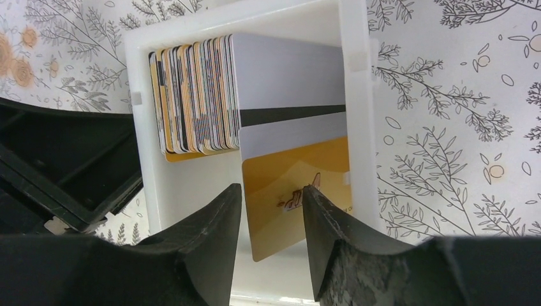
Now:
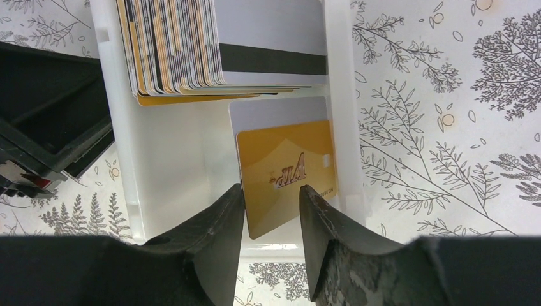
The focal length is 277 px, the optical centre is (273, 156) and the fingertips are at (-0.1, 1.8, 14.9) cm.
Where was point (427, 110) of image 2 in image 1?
[471, 160]
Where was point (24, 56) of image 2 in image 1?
[70, 118]
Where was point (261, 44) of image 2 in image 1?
[283, 104]
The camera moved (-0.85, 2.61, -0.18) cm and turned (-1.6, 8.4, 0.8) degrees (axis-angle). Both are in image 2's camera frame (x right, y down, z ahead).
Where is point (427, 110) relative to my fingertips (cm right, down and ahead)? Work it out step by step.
Same point in image 1: (471, 160)
Lens distortion: small
Corrected for the turn = (471, 160) rotated by (1.6, -8.4, -0.8) degrees = (415, 150)
Shift in y = 150 - 110 = 40 px
Pixels from centre = 150 - 156 = -6 px
Depth = (focal length * move down - pixels from centre * move ahead) / shift = (277 * 2.61 - (-6) * (-0.18)) / 40 = (722.97 - 1.08) / 40 = 721.89 / 40 = 18.0 cm
Right of the camera = (x - centre x) * depth / focal length = (427 - 273) * 18.0 / 277 = 10.0 cm
Down from the camera = (y - centre y) * depth / focal length = (110 - 156) * 18.0 / 277 = -3.0 cm
From the fingertips = (right, down, depth) - fingertips = (10.0, -3.0, 18.0) - (-0.1, 1.8, 14.9) = (10.1, -4.8, 3.1) cm
Between the fingers? no
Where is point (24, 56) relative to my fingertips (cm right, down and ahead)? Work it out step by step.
Same point in image 1: (70, 118)
Lens distortion: small
Corrected for the turn = (70, 118) rotated by (1.6, -8.4, -0.8) degrees = (-2, 108)
Shift in y = 108 - 56 = 52 px
Pixels from centre = 108 - 156 = -48 px
Depth = (focal length * move down - pixels from centre * move ahead) / shift = (277 * 2.61 - (-48) * (-0.18)) / 52 = (722.97 - 8.64) / 52 = 714.33 / 52 = 13.7 cm
Right of the camera ≈ -12.5 cm
Down from the camera ≈ -5.0 cm
From the fingertips = (right, down, depth) - fingertips = (-12.5, -5.0, 13.7) - (-0.1, 1.8, 14.9) = (-12.4, -6.8, -1.2) cm
Between the fingers? no
